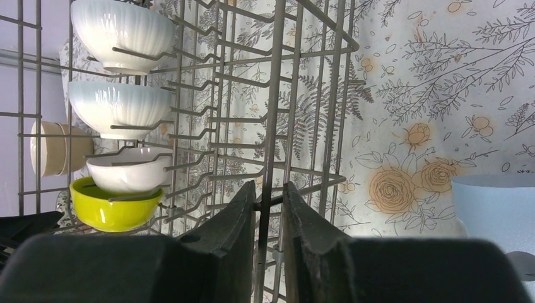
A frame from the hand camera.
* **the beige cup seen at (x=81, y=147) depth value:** 575 millimeters
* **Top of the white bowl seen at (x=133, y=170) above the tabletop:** 126 millimeters
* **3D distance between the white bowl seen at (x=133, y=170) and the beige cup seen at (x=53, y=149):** 332 millimeters
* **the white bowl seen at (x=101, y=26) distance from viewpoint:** 290 millimeters
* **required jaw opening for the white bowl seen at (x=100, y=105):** 65 millimeters
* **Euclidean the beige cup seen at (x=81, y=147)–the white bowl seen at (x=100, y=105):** 355 millimeters
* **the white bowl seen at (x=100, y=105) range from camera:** 296 millimeters
